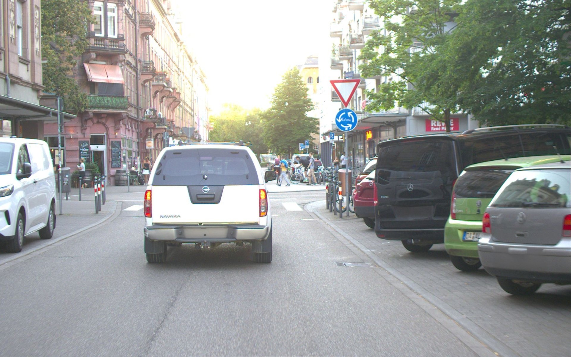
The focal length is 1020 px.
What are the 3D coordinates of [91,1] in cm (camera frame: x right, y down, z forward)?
(-1124, -1008, 5970)

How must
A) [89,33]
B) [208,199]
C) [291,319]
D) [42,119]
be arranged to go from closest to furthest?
[291,319]
[208,199]
[42,119]
[89,33]

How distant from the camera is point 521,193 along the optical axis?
416 inches

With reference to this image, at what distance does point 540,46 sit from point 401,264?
10269 millimetres

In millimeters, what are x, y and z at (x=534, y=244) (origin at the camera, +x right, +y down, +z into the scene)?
(2466, 679, 10025)

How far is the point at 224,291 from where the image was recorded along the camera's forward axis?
12.0m

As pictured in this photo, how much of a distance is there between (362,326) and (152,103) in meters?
67.8

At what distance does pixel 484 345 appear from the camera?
856cm

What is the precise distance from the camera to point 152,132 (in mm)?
74355

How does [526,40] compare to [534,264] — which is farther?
[526,40]

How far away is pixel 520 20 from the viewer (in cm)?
2456

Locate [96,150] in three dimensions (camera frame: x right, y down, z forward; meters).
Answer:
(-10.99, -1.40, 59.97)

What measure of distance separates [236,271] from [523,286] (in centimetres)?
490

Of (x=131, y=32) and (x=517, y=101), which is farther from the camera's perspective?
(x=131, y=32)

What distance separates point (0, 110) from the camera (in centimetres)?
3026

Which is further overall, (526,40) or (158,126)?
(158,126)

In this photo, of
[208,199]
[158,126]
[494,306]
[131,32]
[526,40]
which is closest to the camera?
[494,306]

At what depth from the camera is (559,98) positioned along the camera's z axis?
946 inches

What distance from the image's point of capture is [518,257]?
399 inches

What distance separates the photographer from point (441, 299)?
11.3m

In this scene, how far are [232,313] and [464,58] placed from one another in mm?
15597

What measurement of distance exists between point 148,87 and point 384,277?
61759 mm

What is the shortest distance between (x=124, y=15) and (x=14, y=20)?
2845 centimetres
